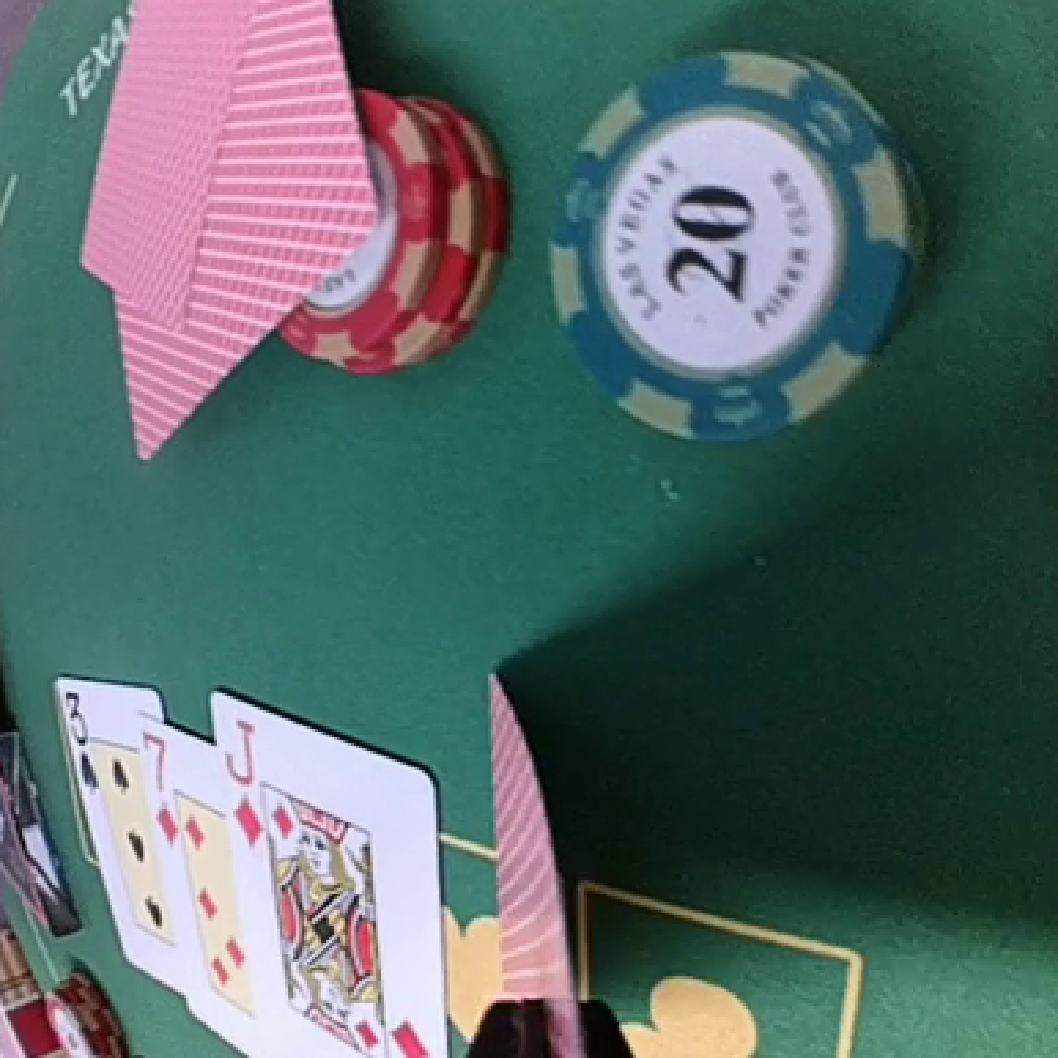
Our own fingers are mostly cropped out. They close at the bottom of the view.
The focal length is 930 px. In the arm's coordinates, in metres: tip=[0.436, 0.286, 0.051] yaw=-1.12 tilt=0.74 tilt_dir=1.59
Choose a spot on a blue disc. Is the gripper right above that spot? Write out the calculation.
Blue disc: pixel (733, 231)
Spot straight below the gripper: (697, 929)
Offset right in the picture ≈ 0.012 m
Offset up in the picture ≈ 0.085 m
Picture right, in the arm's axes = (cos(yaw), sin(yaw)) = (cos(-1.12), sin(-1.12)) = (0.436, -0.900)
Picture up, in the arm's axes = (-sin(yaw), cos(yaw)) = (0.900, 0.436)
Move = offset right × picture right + offset up × picture up = 0.012 × (0.436, -0.900) + 0.085 × (0.900, 0.436) = (0.082, 0.026) m
New position = tip + move = (0.436, 0.286) + (0.082, 0.026) = (0.518, 0.312) m
Length of the move = √(0.082² + 0.026²) = 0.086 m
Lined up (within 0.02 m)? 0.086 ≥ 0.02, so no
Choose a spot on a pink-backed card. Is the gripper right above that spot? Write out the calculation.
Pink-backed card: pixel (289, 212)
Spot straight below the gripper: (697, 929)
Offset right in the picture ≈ -0.059 m
Offset up in the picture ≈ 0.100 m
Picture right, in the arm's axes = (cos(yaw), sin(yaw)) = (cos(-1.12), sin(-1.12)) = (0.436, -0.900)
Picture up, in the arm's axes = (-sin(yaw), cos(yaw)) = (0.900, 0.436)
Move = offset right × picture right + offset up × picture up = -0.059 × (0.436, -0.900) + 0.100 × (0.900, 0.436) = (0.064, 0.097) m
New position = tip + move = (0.436, 0.286) + (0.064, 0.097) = (0.500, 0.383) m
Length of the move = √(0.064² + 0.097²) = 0.116 m
Lined up (within 0.02 m)? 0.116 ≥ 0.02, so no
